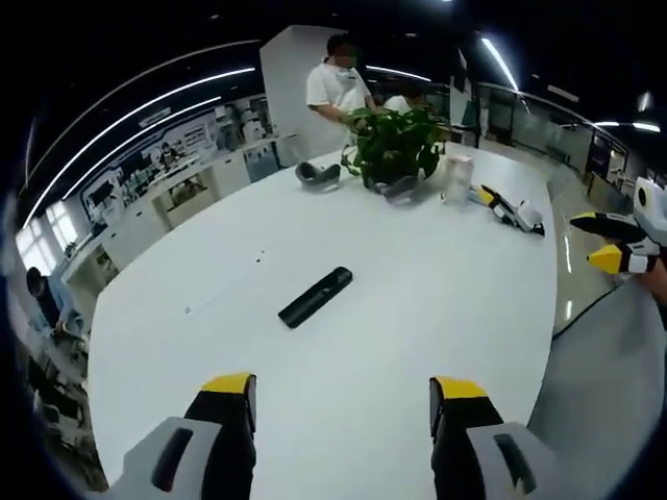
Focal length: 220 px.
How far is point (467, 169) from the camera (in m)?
0.50
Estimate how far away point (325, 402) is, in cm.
24.5
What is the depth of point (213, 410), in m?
0.06
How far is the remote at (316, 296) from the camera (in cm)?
39.1
